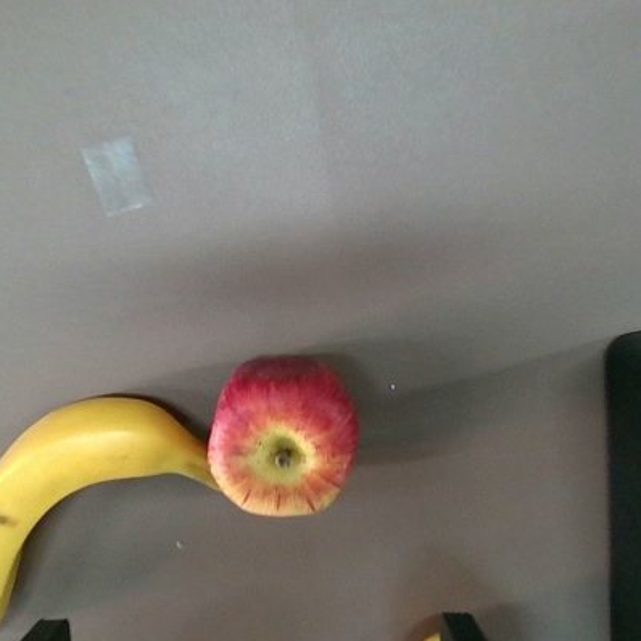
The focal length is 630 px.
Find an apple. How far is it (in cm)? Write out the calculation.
Position in the image: (285, 422)
Endpoints: (283, 356), (283, 514)
Size in the image = 514 - 356 = 158 px
Physical size ≈ 6.7 cm
Depth = focal length × physical size / size in the image = 630 × 6.7 / 158 = 26.7 cm
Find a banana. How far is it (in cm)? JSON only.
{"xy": [99, 438], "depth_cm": 28.4}
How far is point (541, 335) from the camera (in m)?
0.304
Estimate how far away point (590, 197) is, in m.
0.283
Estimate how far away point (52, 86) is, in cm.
26.7
